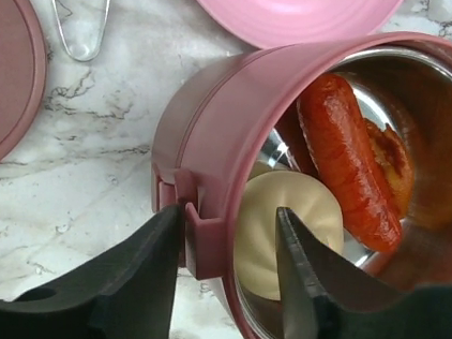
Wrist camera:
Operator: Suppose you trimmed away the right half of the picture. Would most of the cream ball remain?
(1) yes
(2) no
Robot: 2
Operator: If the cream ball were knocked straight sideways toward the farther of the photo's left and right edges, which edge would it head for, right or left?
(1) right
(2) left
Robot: 2
